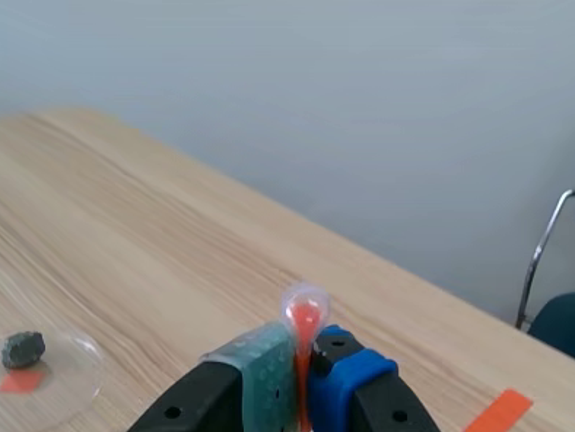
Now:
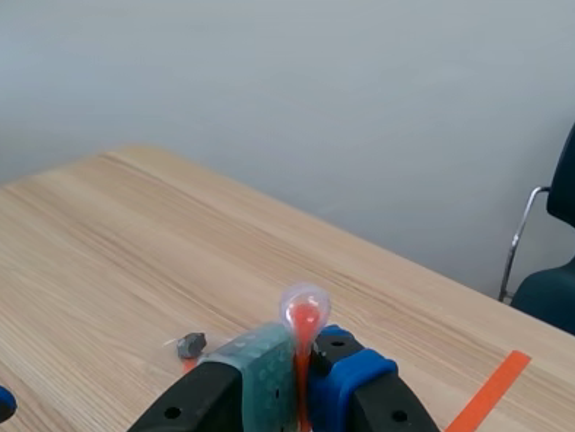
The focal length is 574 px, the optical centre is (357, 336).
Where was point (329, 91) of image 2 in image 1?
[323, 65]
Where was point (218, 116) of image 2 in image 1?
[194, 90]
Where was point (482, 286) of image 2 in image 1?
[497, 309]
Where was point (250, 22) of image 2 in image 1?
out of view
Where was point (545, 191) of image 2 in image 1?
out of view
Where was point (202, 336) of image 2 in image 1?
[37, 337]
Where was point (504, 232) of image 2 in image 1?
[525, 245]
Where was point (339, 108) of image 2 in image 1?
[335, 87]
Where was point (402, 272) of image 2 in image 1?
[364, 270]
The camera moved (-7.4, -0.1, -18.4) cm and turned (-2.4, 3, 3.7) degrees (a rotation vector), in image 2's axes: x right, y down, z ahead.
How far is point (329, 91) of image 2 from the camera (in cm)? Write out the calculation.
Match in image 1: (323, 65)
Lens distortion: small
Without the rotation = (323, 65) rotated by (2.4, -3, -3.7) degrees = (273, 37)
Shift in x = 273 − 329 = -56 px
Pixels from centre = 273 − 357 = -84 px
Depth = (focal length × move right − pixels from centre × move ahead) ÷ shift = (574 × (-7.4) − (-84) × (-18.4)) ÷ (-56) = (-4247.6 − 1545.6) ÷ (-56) = -5793.2 ÷ (-56) = 103.5 cm
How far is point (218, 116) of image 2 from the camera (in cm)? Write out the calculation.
Match in image 1: (194, 90)
Lens distortion: small
Without the rotation = (194, 90) rotated by (2.4, -3, -3.7) degrees = (141, 69)
Shift in x = 141 − 218 = -77 px
Pixels from centre = 141 − 357 = -216 px
Depth = (focal length × move right − pixels from centre × move ahead) ÷ shift = (574 × (-7.4) − (-216) × (-18.4)) ÷ (-77) = (-4247.6 − 3974.4) ÷ (-77) = -8222 ÷ (-77) = 106.8 cm
